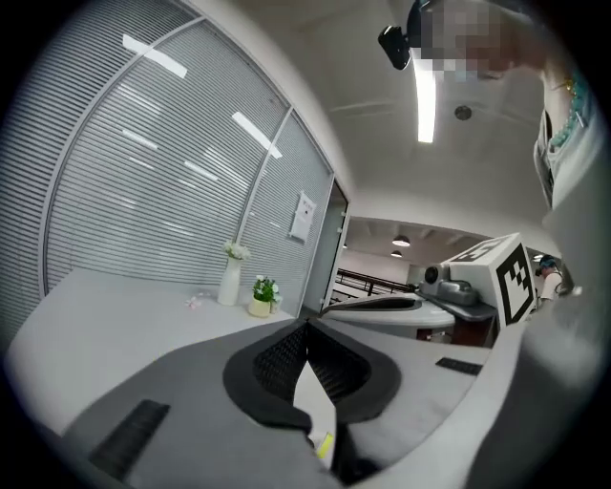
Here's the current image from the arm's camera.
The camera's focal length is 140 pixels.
Prompt: What's the camera's distance to point (x=344, y=201)?
a) 2.92 m
b) 0.84 m
c) 1.56 m
Response: a

Prompt: depth from camera for point (x=329, y=140)
a) 1.82 m
b) 1.01 m
Response: a

Prompt: How far away from the viewer does point (x=213, y=150) sit?
a) 0.70 m
b) 1.22 m
Response: a

Prompt: What's the distance from my viewpoint to point (x=305, y=202)?
a) 1.57 m
b) 1.07 m
c) 0.72 m
d) 0.49 m
Response: a

Prompt: Distance between point (x=213, y=150) and point (x=364, y=134) please
a) 2.71 m
b) 5.31 m
Response: a

